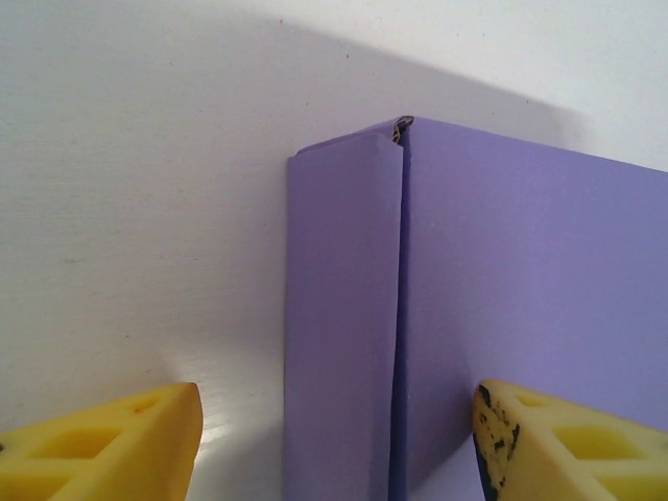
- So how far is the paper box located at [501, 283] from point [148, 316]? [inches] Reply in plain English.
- From the paper box located at [501, 283] to point [148, 316] it is 3.2 inches.
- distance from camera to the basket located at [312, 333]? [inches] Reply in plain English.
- I don't see the basket anywhere in the frame.
